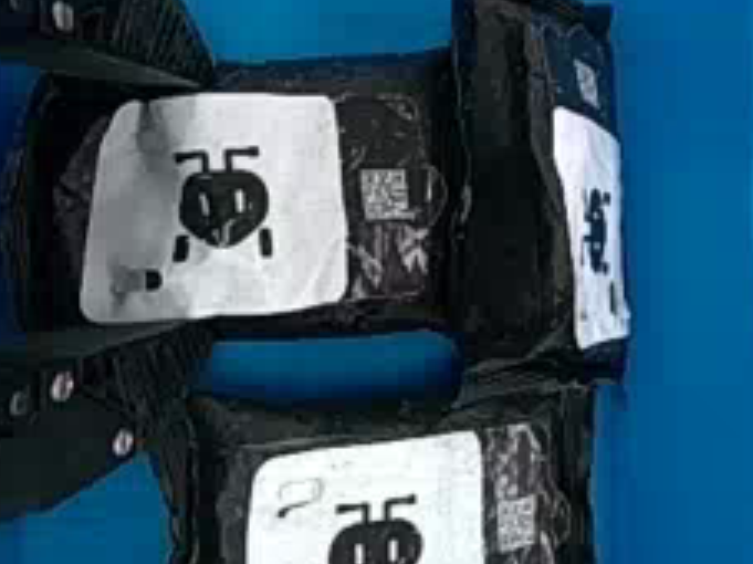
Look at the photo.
Using column numbers that increase to the right, is the column of the white label at (220, 227) the smaller number compared with the labelled black packet at (383, 223)?
yes
If the white label at (220, 227) slid sideways at a constant speed, which way, right or left, would get it out of the photo sooner?
left
